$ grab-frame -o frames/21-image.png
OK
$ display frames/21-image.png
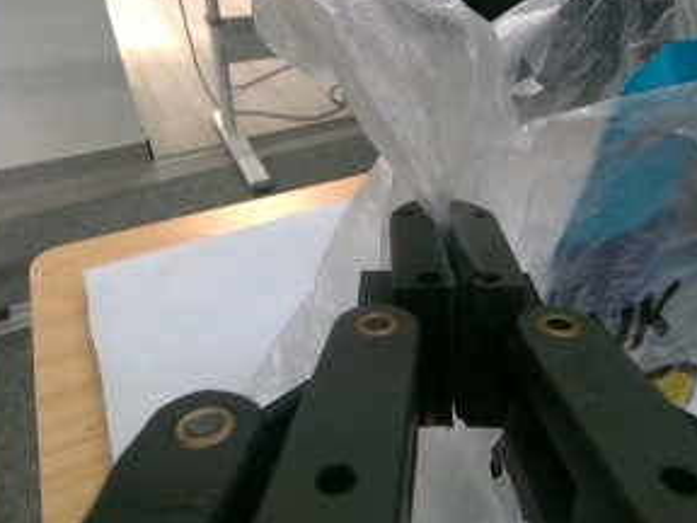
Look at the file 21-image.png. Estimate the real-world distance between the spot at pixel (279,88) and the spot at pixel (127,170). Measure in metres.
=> It comes to 0.768 metres.
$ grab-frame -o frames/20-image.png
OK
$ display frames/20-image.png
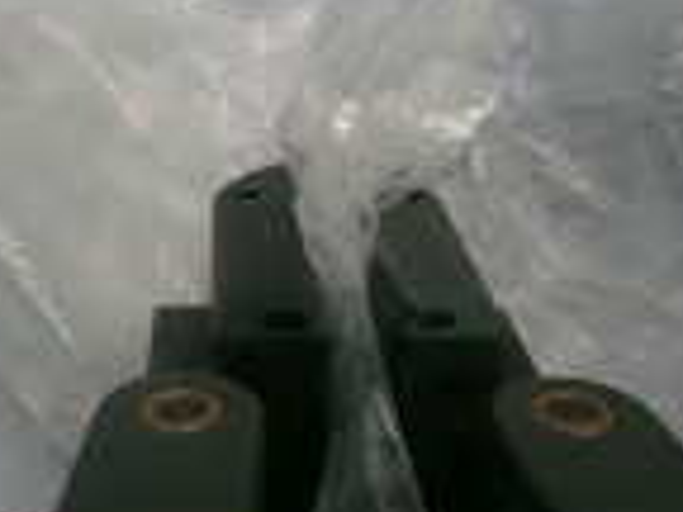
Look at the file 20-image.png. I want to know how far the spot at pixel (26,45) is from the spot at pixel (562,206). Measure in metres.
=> Best guess: 0.061 metres.
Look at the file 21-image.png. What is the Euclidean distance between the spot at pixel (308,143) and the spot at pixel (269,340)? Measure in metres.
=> Somewhere around 1.558 metres.
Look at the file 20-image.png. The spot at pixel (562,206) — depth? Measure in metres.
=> Close to 0.116 metres.
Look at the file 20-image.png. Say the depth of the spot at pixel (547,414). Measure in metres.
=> Close to 0.075 metres.
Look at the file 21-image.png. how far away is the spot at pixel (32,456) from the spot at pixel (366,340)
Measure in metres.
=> Straight line: 1.146 metres.
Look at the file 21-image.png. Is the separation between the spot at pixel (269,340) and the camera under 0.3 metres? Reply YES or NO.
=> NO.
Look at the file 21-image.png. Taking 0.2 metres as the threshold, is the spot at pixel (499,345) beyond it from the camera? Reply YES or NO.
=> NO.
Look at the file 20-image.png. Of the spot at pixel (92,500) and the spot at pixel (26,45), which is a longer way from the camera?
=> The spot at pixel (26,45) is farther.
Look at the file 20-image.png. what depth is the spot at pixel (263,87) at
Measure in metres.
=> Around 0.114 metres.
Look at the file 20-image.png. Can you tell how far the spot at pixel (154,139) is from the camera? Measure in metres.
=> Estimated at 0.108 metres.
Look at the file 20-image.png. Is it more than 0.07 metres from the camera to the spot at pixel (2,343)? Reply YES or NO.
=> YES.
